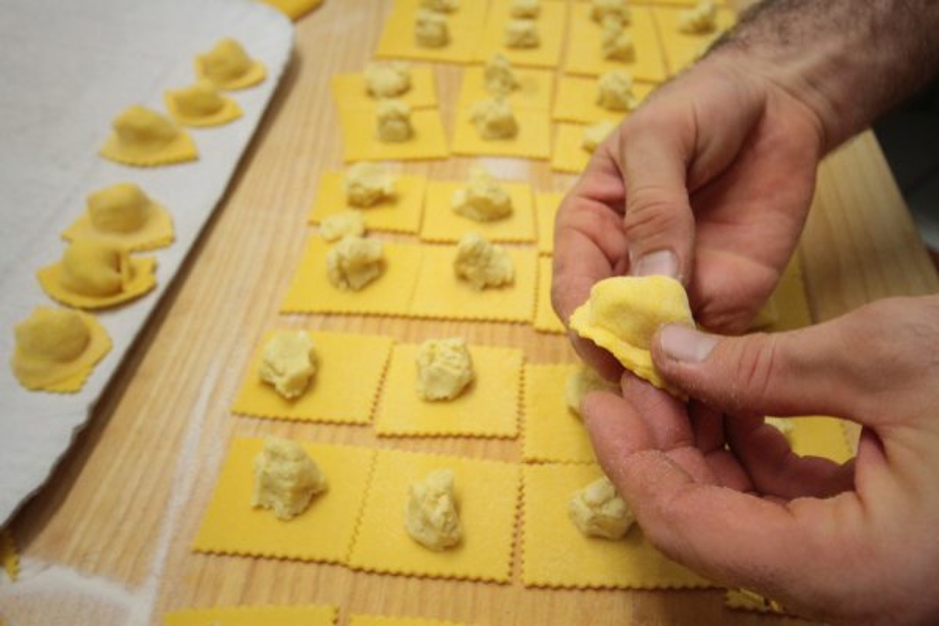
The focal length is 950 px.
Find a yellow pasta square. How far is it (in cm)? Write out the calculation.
Location: (581, 551)
Edges: (523, 503), (712, 586)
Size in pixels = √((712 - 523)² + (586 - 503)²) = 206 px
True size ≈ 6.8 cm
Depth = focal length · true size / size in pixels = 950 · 6.8 / 206 = 31.4 cm
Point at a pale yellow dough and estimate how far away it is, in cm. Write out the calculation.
Location: (633, 320)
Edges: (570, 324), (690, 315)
Size in pixels = √((690 - 570)² + (324 - 315)²) = 120 px
True size ≈ 3.6 cm
Depth = focal length · true size / size in pixels = 950 · 3.6 / 120 = 28.5 cm
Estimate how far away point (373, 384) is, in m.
0.36
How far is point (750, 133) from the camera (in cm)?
34.6
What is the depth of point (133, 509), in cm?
32.8
